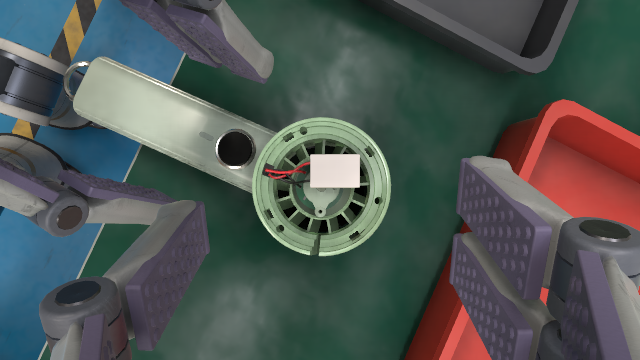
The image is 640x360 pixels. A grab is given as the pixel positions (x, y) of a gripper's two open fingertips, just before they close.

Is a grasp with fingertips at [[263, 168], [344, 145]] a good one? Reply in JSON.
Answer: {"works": false, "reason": "too_narrow"}

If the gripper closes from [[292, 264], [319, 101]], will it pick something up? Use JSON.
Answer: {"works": true}

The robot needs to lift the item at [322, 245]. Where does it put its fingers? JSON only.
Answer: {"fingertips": [[298, 266], [328, 102]]}

